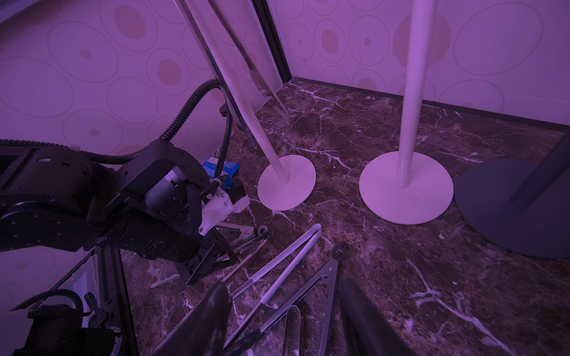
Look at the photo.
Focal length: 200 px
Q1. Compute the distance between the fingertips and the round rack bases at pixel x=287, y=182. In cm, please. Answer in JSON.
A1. {"answer_cm": 34.4}

